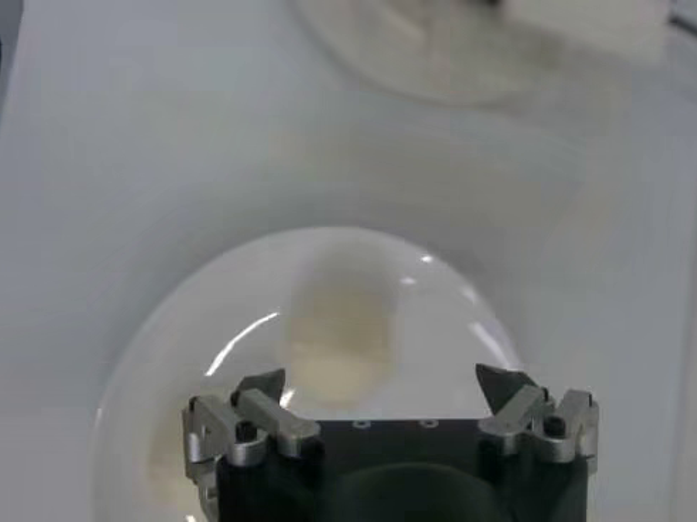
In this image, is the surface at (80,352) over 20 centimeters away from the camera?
Yes
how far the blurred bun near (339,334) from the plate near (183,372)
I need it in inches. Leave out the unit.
4.4
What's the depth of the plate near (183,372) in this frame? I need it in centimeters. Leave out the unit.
31.4
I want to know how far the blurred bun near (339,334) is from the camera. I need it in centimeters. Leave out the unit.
34.7
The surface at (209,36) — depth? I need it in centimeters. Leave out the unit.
34.2
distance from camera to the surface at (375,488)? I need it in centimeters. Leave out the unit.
13.3
